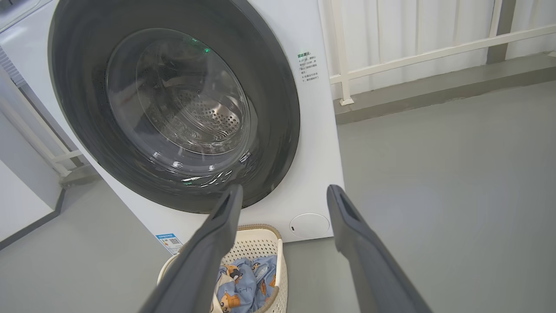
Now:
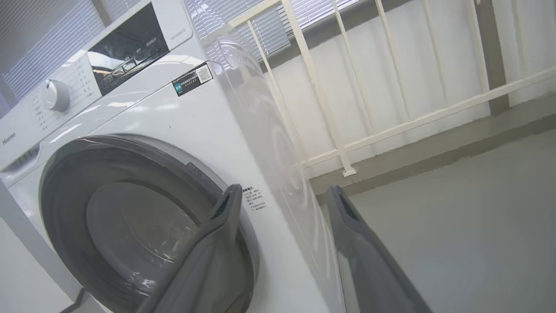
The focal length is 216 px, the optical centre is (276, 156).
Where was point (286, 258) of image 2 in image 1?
[323, 136]
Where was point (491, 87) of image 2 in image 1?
[498, 32]
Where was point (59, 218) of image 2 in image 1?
[73, 76]
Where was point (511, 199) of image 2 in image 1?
[492, 132]
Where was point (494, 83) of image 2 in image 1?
[501, 30]
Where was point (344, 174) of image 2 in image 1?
[341, 102]
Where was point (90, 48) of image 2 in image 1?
out of view
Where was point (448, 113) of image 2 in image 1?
[453, 52]
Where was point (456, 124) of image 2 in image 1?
[454, 68]
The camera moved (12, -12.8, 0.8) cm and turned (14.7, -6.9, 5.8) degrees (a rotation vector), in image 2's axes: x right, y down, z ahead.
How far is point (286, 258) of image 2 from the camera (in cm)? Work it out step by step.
Match in image 1: (323, 136)
Lens distortion: small
With the camera's turn undone = (323, 136) rotated by (-14.7, 6.9, -5.8) degrees = (352, 186)
Parallax in y = 186 − 258 = -72 px
Pixels from centre = 186 − 156 = 30 px
Depth = (focal length × move down − pixels from centre × move ahead) ÷ parallax = (216 × (-12.8) − 30 × 0.8) ÷ (-72) = (-2764.8 − 24) ÷ (-72) = -2788.8 ÷ (-72) = 38.7 cm
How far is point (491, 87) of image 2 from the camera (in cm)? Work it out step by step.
Match in image 1: (498, 32)
Lens distortion: too large to triangulate
Depth by eye ≈ 97.4 cm
